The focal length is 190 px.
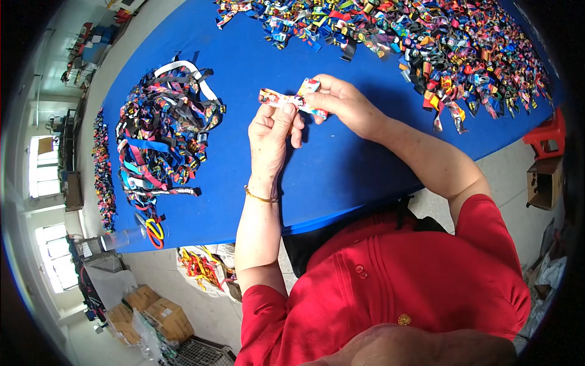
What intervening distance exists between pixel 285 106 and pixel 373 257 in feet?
0.853

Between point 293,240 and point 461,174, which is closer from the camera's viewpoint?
point 461,174

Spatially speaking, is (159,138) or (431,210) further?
(431,210)

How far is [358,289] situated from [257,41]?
1.780 feet

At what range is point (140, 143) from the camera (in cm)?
35.2

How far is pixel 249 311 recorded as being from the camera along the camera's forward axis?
0.821ft

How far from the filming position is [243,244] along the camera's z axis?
1.114 feet

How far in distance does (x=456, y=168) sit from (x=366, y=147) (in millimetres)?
172

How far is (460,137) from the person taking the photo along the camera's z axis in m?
0.255

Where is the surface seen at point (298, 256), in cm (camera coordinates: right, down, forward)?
(2.2, 21.0, 47.3)

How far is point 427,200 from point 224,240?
1091 mm

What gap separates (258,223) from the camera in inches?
13.09

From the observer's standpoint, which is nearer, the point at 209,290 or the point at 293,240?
the point at 293,240

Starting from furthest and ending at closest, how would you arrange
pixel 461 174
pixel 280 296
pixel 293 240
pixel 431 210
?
pixel 431 210 → pixel 293 240 → pixel 280 296 → pixel 461 174

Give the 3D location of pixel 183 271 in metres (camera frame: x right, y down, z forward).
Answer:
(-0.832, 0.726, 1.148)

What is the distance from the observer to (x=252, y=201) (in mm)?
329

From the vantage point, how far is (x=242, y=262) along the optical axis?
34.3cm

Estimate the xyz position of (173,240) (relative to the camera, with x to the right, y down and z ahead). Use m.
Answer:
(-0.380, 0.199, 0.496)

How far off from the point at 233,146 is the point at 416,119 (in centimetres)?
38.9

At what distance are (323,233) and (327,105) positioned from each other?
312 mm

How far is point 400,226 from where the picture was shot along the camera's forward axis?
34.9 centimetres

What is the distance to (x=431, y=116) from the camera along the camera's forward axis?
0.273m

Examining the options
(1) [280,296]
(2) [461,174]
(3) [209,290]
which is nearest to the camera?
(2) [461,174]
